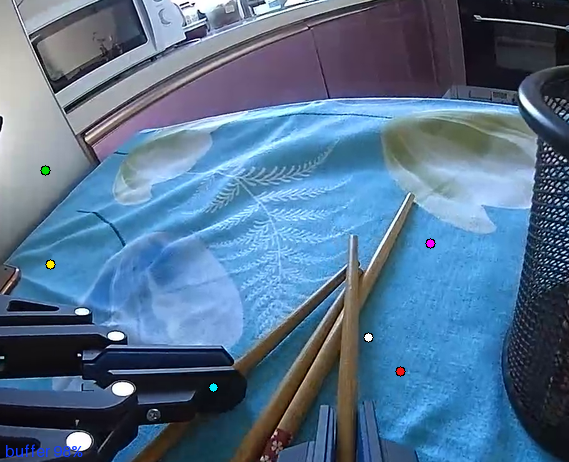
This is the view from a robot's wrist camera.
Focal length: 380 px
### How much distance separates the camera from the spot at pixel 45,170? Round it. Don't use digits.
Eighteen inches.

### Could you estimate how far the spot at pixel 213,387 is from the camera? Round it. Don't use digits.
Five inches.

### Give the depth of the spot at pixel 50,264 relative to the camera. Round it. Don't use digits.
Twelve inches.

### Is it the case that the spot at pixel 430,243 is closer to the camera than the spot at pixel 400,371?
No.

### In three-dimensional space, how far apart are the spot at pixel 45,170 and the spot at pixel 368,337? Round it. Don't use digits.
Twenty inches.

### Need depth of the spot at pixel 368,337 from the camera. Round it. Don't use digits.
Six inches.

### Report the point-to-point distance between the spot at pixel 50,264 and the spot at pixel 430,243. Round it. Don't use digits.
Twelve inches.

